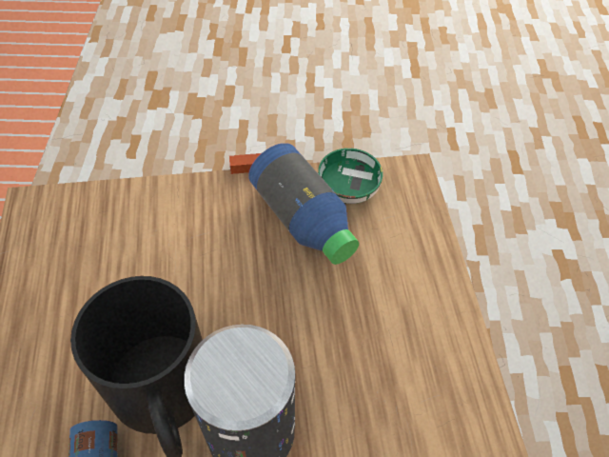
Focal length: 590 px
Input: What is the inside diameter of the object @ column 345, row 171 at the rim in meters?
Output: 0.060 m
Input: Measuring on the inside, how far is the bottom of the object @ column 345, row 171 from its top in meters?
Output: 0.014 m
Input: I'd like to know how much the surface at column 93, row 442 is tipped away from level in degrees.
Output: 16 degrees
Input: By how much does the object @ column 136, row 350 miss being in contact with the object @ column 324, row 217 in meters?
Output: 0.122 m
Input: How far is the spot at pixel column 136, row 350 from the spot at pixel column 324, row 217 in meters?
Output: 0.190 m
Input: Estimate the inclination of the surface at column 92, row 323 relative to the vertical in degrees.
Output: 0 degrees
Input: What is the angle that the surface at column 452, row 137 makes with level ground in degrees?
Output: 0 degrees
